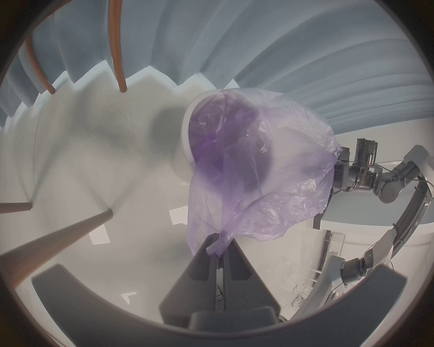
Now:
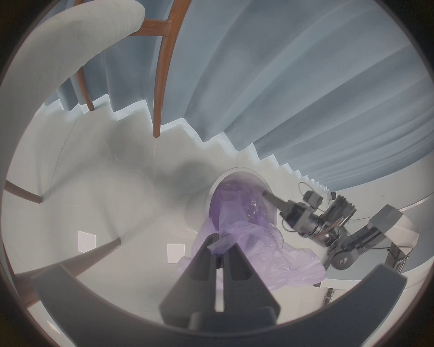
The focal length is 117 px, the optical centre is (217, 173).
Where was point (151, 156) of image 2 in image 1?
[122, 113]
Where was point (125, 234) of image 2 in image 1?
[114, 203]
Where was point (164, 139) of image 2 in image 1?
[133, 92]
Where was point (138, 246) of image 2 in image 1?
[131, 212]
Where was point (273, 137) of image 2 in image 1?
[256, 71]
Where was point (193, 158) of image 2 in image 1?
[169, 105]
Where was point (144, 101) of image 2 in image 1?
[104, 62]
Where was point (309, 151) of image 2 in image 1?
[298, 87]
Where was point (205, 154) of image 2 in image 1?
[182, 99]
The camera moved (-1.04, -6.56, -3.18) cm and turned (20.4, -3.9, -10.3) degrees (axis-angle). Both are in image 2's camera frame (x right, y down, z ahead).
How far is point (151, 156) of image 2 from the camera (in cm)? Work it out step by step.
In image 1: (122, 113)
Lens distortion: too large to triangulate
Estimated depth ~ 40.6 cm
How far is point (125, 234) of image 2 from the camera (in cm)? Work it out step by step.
In image 1: (114, 203)
Lens distortion: too large to triangulate
Estimated depth ~ 28.7 cm
